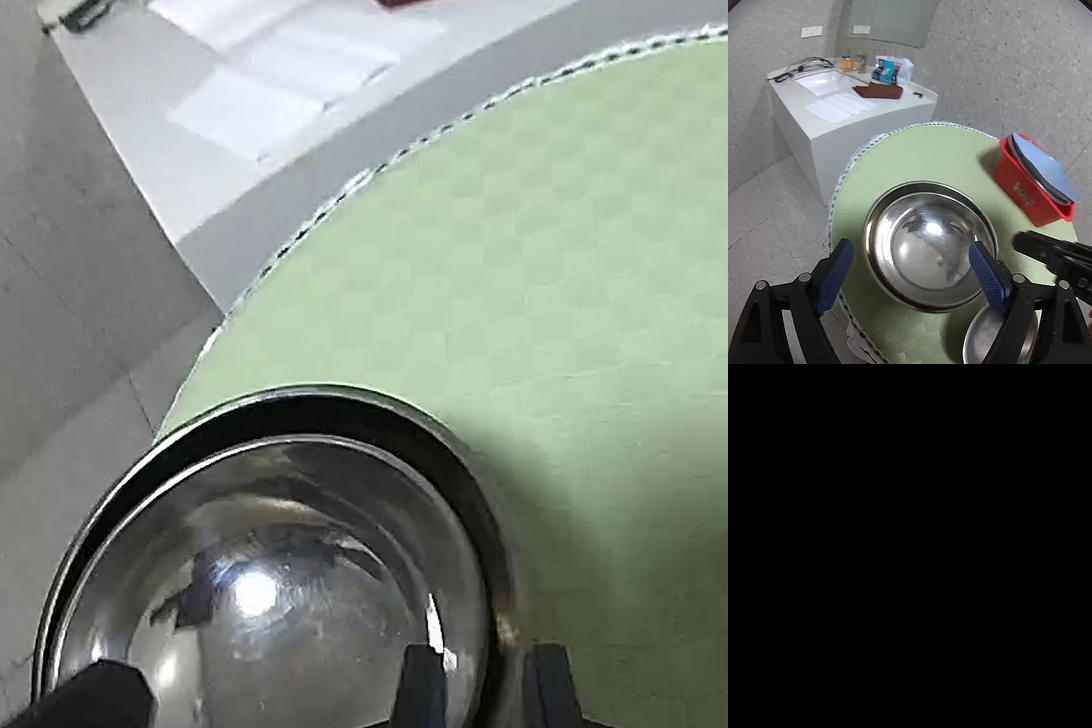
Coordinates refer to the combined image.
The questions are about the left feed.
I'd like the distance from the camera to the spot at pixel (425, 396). 0.280 m.
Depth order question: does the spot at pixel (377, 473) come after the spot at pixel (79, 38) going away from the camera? No.
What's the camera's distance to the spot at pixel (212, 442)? 0.226 m.
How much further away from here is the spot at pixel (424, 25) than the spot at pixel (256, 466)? 0.434 m.
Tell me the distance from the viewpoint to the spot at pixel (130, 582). 0.211 m.
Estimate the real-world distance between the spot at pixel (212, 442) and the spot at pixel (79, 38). 1.147 m.
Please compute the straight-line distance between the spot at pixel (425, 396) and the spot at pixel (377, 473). 0.081 m.
